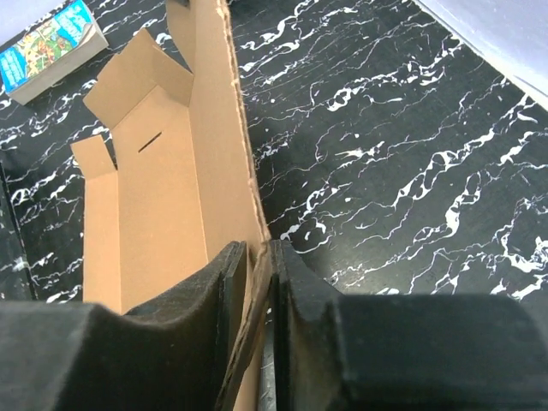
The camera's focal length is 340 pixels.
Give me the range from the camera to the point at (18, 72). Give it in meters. 0.609
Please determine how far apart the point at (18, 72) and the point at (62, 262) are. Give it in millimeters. 381
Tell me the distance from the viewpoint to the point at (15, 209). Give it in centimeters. 54.7
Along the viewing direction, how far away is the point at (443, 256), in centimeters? 37.9
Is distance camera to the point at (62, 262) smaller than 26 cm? No.
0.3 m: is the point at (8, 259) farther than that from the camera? Yes.
